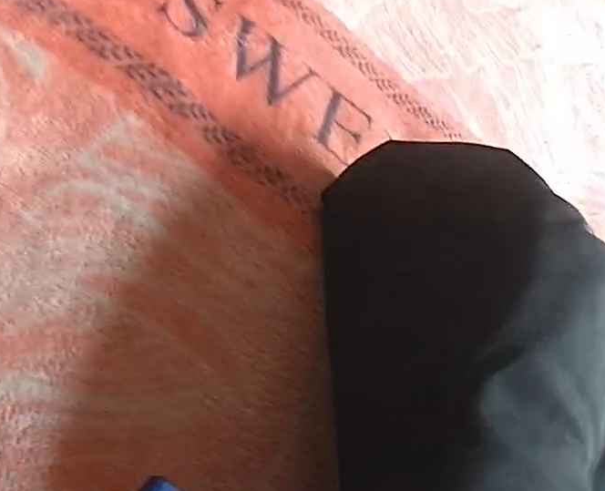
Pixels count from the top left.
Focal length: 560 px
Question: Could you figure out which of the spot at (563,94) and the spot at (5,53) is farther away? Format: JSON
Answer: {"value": "spot at (563,94)"}

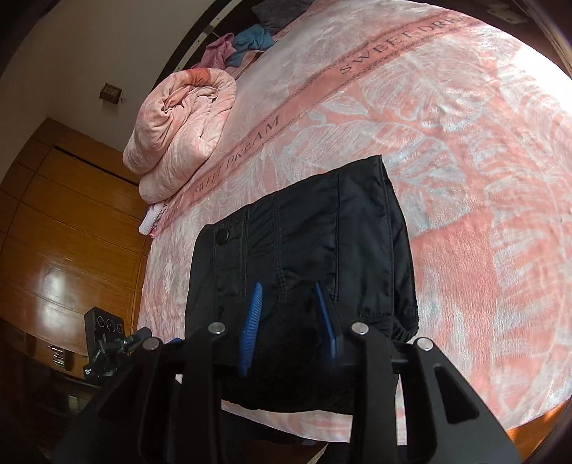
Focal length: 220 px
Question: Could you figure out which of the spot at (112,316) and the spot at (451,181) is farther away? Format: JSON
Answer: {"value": "spot at (112,316)"}

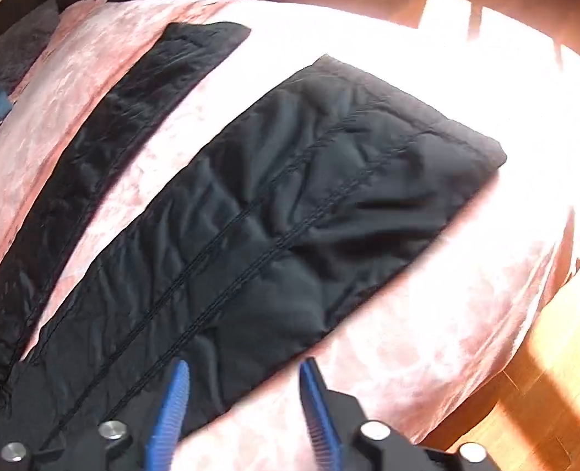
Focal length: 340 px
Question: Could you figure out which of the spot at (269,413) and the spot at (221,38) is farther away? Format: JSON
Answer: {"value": "spot at (221,38)"}

